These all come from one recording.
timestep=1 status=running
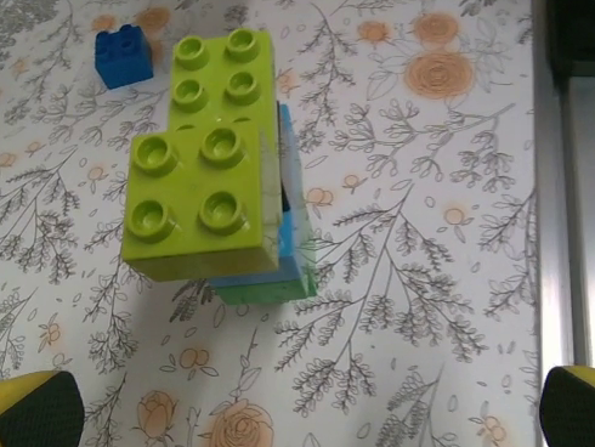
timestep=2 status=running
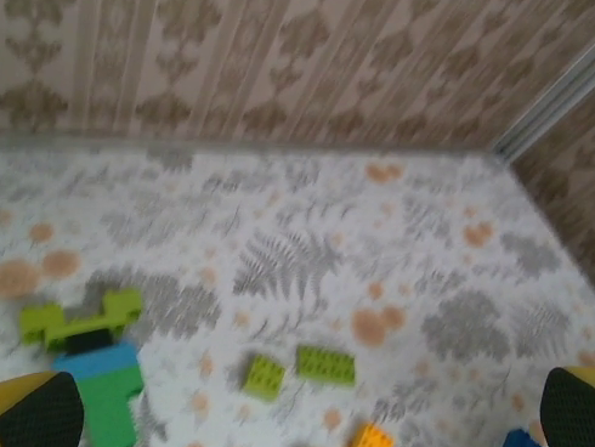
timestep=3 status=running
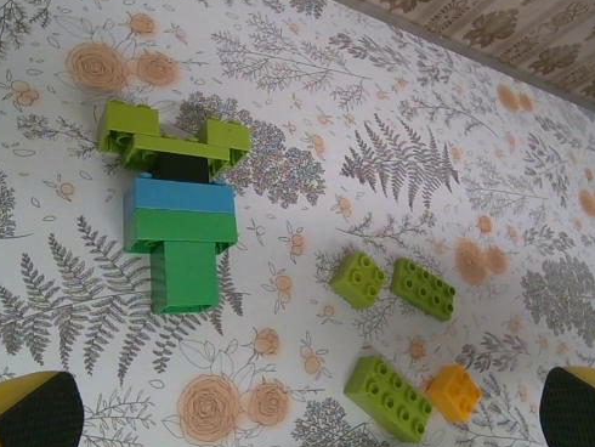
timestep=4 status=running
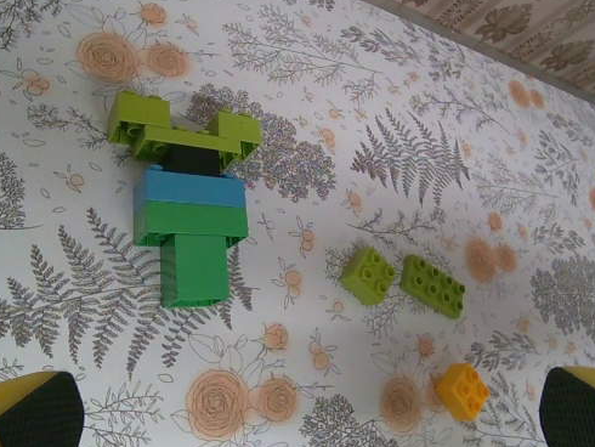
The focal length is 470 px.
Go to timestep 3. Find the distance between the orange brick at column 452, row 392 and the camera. about 36.9 centimeters
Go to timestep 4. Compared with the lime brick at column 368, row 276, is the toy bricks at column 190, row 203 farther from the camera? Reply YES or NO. NO
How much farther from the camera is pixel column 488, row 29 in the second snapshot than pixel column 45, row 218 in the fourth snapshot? 40.0 centimeters
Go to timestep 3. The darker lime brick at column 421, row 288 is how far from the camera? about 39.7 centimeters
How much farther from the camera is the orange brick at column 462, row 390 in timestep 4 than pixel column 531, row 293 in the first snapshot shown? 16.2 centimeters
